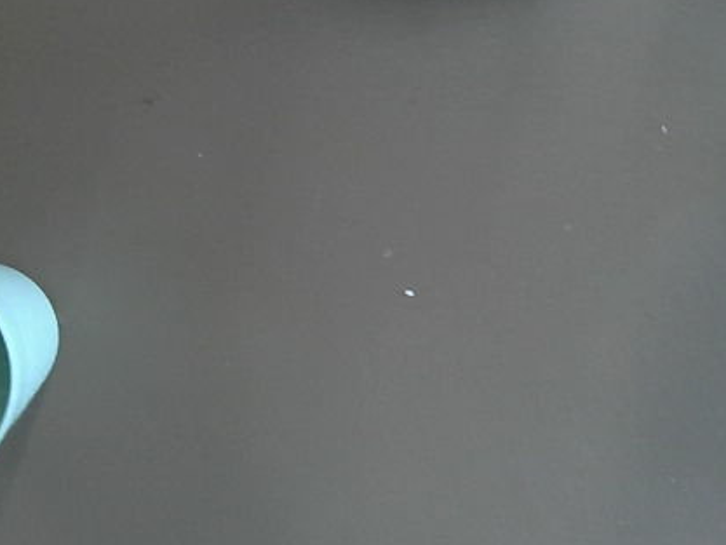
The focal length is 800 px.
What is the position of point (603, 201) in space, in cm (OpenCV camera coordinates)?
(10.0, -3.0, 33.5)

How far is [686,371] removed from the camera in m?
0.343

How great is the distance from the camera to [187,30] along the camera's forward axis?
1.037ft

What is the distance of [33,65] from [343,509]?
217 millimetres

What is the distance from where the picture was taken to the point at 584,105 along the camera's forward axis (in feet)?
1.087

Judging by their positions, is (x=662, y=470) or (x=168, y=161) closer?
(x=168, y=161)

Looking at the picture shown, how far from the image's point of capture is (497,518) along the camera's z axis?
341mm

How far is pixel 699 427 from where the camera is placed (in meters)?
0.346

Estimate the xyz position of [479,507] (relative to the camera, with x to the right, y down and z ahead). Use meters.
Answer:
(0.049, 0.098, 0.340)

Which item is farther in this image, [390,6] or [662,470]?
[662,470]

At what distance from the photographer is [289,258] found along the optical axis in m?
0.326

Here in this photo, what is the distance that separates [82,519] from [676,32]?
0.314m

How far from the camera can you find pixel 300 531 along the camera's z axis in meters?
0.334

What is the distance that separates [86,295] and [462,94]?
172mm

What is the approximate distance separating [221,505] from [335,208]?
130 mm

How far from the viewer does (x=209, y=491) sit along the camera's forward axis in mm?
330

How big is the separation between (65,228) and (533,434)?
209mm

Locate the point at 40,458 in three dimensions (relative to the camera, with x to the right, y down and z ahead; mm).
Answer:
(-129, 75, 324)

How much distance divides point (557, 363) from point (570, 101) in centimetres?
10.8

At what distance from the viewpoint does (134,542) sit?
1.080 ft
